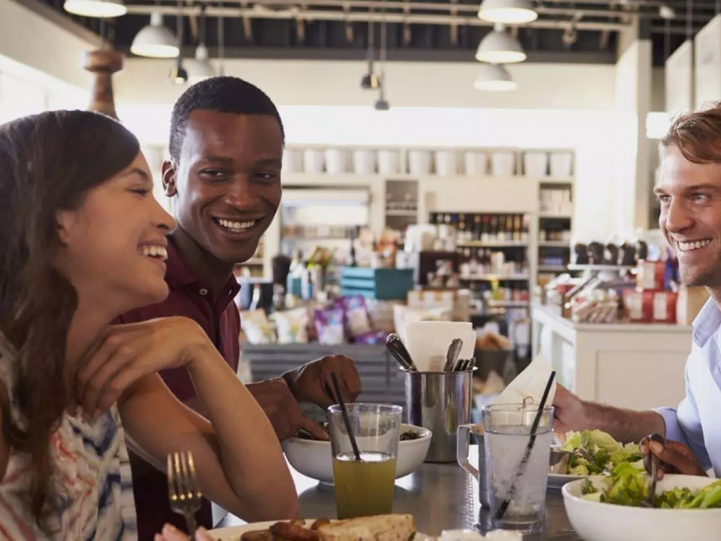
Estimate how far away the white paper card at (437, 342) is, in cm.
210.2
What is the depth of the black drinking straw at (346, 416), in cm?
155.7
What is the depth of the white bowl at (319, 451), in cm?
185.2
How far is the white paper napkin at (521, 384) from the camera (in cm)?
205.9
